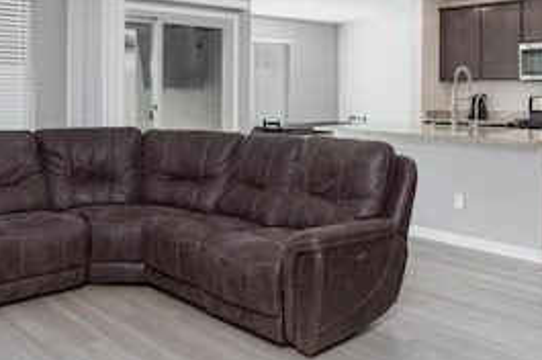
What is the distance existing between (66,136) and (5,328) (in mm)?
1695

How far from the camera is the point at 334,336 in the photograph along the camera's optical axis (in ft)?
10.8

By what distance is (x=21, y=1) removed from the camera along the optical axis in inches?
194

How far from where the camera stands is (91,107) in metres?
5.32

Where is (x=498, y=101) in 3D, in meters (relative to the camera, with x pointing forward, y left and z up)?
(7.76, -2.87, 1.03)

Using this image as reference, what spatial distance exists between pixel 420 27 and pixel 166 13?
3.38m

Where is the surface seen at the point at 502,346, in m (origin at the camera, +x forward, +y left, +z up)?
(3.33, -1.18, -0.82)

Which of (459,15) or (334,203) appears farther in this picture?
(459,15)

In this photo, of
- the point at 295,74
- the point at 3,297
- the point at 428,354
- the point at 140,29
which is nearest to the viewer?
the point at 428,354

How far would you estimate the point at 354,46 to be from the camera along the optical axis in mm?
9923

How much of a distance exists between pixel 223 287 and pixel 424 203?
2683 millimetres

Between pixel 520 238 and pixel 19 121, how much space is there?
416 centimetres

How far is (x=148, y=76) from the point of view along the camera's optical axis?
5.97 meters

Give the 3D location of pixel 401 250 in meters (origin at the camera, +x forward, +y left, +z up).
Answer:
(3.64, -0.75, -0.38)

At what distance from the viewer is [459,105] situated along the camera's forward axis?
8076 mm

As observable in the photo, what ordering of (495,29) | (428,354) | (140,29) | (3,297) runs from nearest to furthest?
(428,354) < (3,297) < (140,29) < (495,29)

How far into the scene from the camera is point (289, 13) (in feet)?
28.9

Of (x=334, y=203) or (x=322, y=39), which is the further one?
(x=322, y=39)

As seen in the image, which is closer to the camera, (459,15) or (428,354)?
(428,354)

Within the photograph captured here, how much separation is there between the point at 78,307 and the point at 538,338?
261cm

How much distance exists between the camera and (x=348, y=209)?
369 cm

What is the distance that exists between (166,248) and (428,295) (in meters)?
1.70

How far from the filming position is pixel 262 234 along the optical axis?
3755mm
